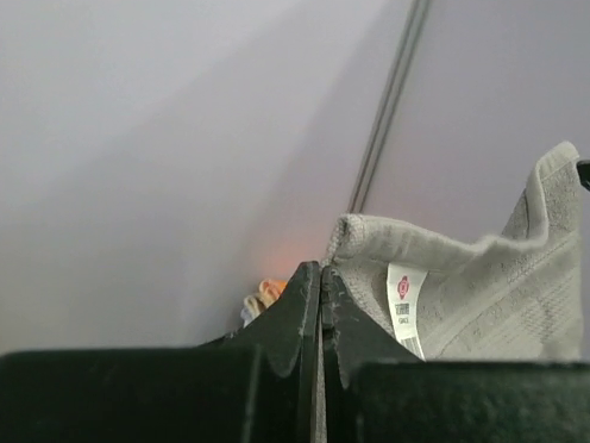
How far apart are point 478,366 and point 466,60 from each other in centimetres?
95.5

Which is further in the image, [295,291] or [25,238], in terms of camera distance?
[25,238]

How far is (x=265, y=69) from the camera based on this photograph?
77.6 cm

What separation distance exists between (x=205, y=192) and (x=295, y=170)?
21.2 cm

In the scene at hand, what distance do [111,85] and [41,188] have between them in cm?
16.6

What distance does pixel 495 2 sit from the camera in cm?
81.6

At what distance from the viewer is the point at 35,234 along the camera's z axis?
2.165ft

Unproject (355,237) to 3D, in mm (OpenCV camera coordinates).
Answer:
(19, 5, 148)

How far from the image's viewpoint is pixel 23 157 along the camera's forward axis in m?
0.601

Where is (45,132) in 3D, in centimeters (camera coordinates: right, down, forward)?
(-31.3, -11.2, 60.2)

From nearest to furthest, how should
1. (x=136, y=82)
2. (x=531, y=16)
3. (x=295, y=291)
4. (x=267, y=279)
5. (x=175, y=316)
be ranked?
(x=295, y=291), (x=136, y=82), (x=531, y=16), (x=175, y=316), (x=267, y=279)

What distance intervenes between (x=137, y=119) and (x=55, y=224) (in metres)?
0.186

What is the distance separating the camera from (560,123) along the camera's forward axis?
76.3 cm

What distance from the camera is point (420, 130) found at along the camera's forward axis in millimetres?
973

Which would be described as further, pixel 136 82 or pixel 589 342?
pixel 589 342

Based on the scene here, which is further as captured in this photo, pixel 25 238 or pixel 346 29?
pixel 346 29

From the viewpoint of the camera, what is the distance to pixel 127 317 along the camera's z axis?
33.79 inches

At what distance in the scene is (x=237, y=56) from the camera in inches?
28.62

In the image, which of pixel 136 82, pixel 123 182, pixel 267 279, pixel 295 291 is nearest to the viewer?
pixel 295 291

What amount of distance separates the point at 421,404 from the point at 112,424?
21mm

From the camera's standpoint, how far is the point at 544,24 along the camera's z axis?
0.759 m

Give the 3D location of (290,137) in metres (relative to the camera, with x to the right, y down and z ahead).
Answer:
(-0.007, -0.162, 0.896)

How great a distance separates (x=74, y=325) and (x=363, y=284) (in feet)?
2.472
